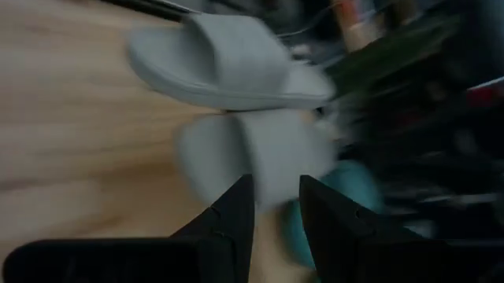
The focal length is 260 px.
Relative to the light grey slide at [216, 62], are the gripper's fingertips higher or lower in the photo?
lower
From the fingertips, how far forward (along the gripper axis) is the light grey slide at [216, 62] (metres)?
0.158m
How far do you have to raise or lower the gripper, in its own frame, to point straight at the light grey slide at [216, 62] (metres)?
up: 0.045m
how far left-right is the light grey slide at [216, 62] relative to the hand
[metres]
left: 0.046m
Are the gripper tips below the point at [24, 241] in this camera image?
no
